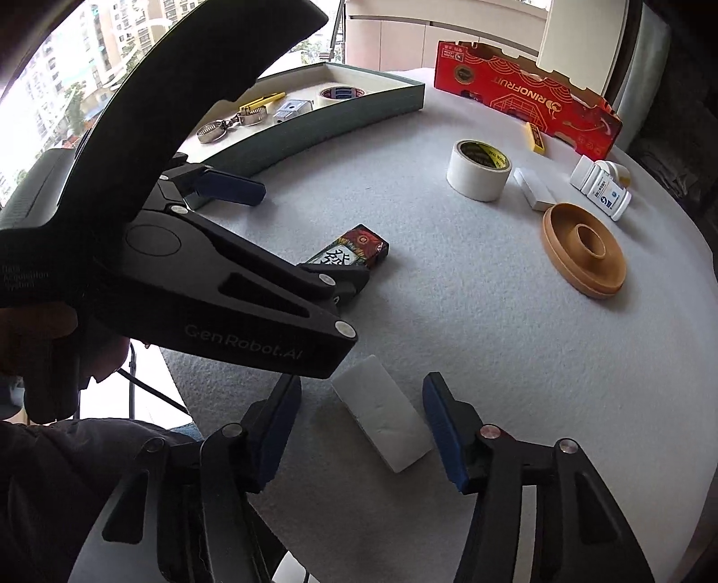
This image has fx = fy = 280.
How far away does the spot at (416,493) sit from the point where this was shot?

9.9 cm.

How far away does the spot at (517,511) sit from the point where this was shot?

4.3 cm.

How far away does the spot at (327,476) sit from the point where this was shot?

10.3 cm.

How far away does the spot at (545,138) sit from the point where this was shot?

26.4 cm.

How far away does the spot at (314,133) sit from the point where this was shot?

20.9 cm.

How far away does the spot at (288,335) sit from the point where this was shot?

7.0 cm.

